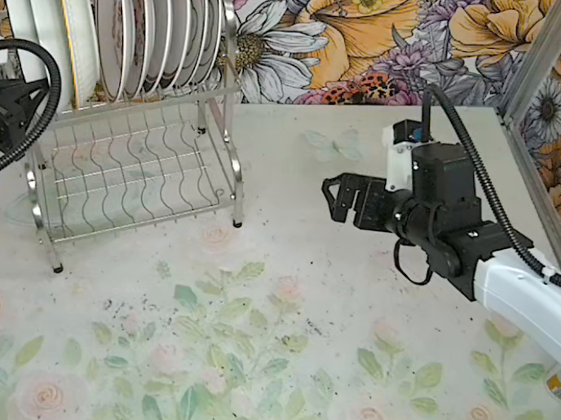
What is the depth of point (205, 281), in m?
1.00
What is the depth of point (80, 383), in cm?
89.3
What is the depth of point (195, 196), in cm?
104.2
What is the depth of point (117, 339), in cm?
93.4
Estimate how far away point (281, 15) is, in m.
1.11
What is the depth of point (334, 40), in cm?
115.4
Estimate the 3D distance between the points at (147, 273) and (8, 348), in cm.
23.8
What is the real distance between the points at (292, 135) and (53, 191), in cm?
47.0
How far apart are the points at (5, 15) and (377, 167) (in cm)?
70.5
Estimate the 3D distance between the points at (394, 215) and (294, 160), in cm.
42.3
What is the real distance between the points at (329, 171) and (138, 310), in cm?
42.1
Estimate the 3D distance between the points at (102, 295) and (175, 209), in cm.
18.1
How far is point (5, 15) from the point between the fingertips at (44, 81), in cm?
9.6
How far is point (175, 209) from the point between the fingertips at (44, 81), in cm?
34.6
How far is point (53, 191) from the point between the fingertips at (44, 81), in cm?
34.8
